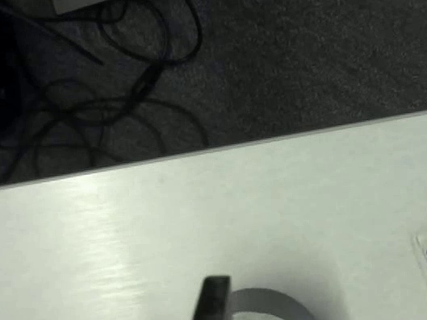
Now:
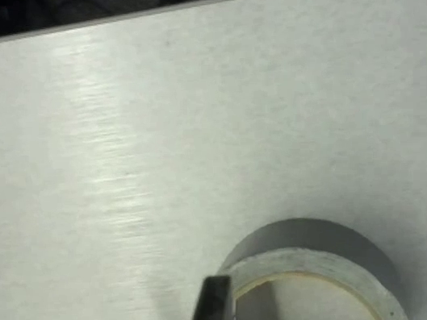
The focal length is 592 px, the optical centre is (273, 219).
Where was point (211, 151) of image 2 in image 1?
[191, 247]
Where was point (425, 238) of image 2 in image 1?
[332, 298]
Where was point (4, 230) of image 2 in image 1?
[50, 302]
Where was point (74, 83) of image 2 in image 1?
[100, 206]
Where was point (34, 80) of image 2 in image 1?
[73, 204]
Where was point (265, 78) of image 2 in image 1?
[225, 201]
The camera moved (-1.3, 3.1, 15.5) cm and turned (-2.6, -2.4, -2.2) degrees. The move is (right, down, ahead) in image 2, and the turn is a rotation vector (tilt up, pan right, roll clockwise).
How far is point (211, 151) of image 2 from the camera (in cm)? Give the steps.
Same point in image 1: (191, 247)
Lens distortion: small
With the camera's turn undone = (191, 247) rotated by (2.6, 2.4, 2.2) degrees = (216, 217)
Disparity in y = 217 − 151 = 66 px
Pixels from centre = 217 − 219 = -2 px
Depth = (focal length × move down − pixels from centre × move ahead) / disparity = (592 × 3.1 − (-2) × 15.5) / 66 = (1835.2 − (-31)) / 66 = 1866.2 / 66 = 28.3 cm
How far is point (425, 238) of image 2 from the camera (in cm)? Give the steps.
Same point in image 1: (332, 298)
Lens distortion: small
With the camera's turn undone = (332, 298) rotated by (2.6, 2.4, 2.2) degrees = (354, 274)
Disparity in x = 354 − 425 = -71 px
Pixels from centre = 354 − 273 = 81 px
Depth = (focal length × move right − pixels from centre × move ahead) / disparity = (592 × (-1.3) − 81 × 15.5) / (-71) = (-769.6 − 1255.5) / (-71) = -2025.1 / (-71) = 28.5 cm
